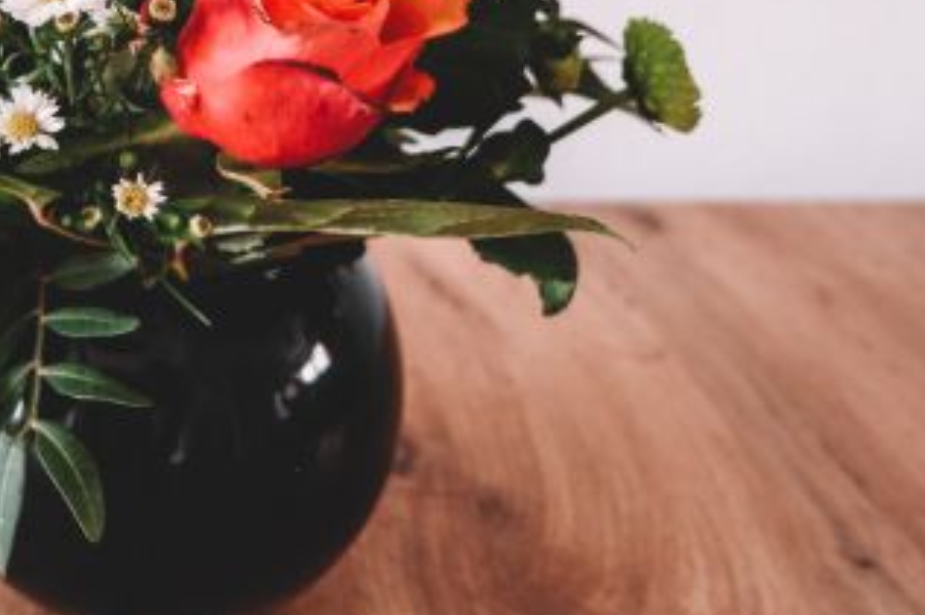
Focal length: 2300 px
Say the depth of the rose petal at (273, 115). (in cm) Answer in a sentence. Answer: The rose petal at (273, 115) is at a depth of 52.4 cm.
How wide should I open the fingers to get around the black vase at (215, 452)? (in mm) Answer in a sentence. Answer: The span of the black vase at (215, 452) from edge to edge is 123 mm.
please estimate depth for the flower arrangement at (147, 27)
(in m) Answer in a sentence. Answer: The distance between the lens and the flower arrangement at (147, 27) is 0.566 m.
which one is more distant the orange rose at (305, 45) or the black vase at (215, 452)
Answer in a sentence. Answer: Between the orange rose at (305, 45) and the black vase at (215, 452), the greater distance from the camera belongs to the black vase.
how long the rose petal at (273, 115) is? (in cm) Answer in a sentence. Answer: The object referred to as the rose petal at (273, 115) is roughly 5.0 cm long.
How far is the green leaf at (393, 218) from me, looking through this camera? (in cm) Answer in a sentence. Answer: The green leaf at (393, 218) lies at roughly 54.5 cm from the camera.
